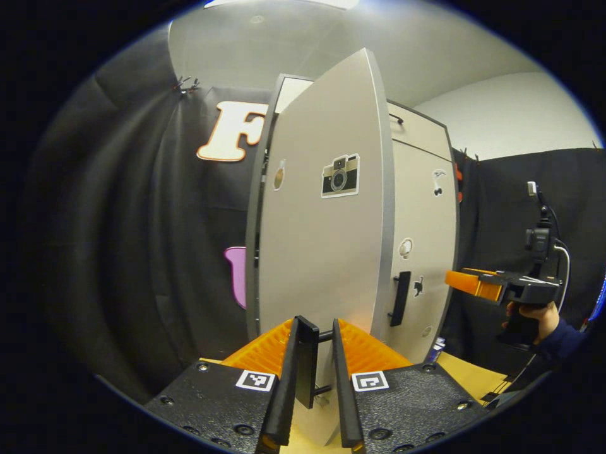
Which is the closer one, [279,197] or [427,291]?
[279,197]

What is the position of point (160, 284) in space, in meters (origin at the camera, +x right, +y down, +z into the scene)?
(-0.500, 0.221, 0.549)

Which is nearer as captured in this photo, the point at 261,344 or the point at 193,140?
the point at 261,344

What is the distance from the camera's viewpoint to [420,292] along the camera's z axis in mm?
399

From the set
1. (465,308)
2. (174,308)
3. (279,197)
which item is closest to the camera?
(279,197)

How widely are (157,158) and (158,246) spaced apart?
341mm

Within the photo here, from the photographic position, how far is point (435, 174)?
1.378ft

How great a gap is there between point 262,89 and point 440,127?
714 mm

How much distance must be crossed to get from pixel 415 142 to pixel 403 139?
4.1 centimetres

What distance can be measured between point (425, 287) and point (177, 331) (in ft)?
2.772

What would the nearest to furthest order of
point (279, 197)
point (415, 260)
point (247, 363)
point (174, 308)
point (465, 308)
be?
point (247, 363) → point (279, 197) → point (415, 260) → point (174, 308) → point (465, 308)

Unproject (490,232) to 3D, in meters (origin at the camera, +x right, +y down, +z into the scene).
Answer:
(1.182, 0.037, 0.867)

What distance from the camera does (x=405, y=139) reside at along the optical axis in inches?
15.99

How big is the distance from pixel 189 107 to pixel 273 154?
2.131ft

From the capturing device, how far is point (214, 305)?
648 mm

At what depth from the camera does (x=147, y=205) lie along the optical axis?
1.697ft

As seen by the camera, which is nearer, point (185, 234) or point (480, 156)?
point (185, 234)

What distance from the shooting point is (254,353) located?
8.8cm

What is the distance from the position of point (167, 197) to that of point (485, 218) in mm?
1665

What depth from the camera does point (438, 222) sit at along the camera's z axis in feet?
1.352

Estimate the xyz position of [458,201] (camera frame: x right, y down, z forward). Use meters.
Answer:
(0.427, -0.084, 0.434)

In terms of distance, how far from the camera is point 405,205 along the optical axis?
392 mm

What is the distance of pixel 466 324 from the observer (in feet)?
2.843
